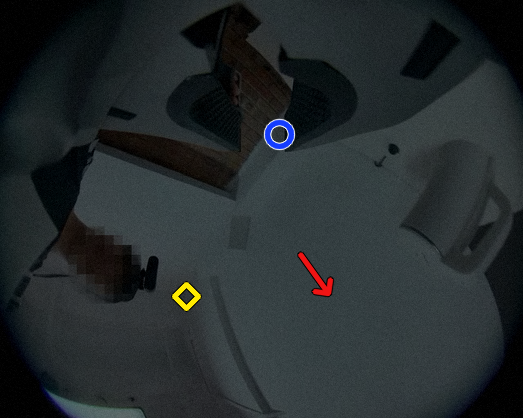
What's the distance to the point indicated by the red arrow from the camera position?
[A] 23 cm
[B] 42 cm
B
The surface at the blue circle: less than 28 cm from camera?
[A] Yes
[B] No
B
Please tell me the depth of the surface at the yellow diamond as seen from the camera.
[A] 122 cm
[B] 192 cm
A
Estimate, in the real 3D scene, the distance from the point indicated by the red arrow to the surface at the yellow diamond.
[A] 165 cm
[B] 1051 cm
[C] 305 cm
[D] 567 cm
A
